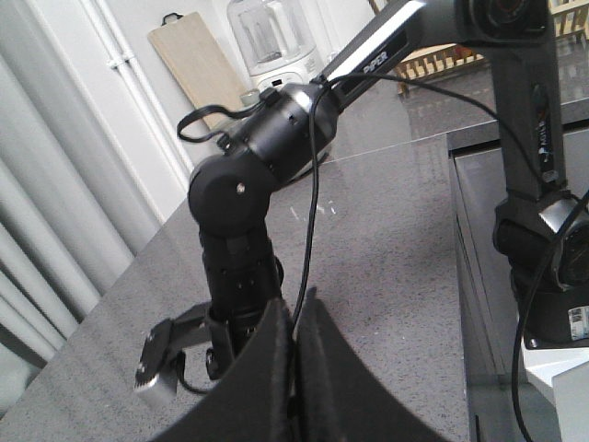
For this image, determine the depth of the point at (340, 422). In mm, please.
65 millimetres

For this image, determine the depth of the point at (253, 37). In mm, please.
1272 millimetres

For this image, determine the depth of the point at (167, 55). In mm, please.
1126 millimetres

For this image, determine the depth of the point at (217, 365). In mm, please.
354 millimetres

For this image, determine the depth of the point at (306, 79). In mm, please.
1221 millimetres

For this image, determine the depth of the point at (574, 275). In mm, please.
470 millimetres

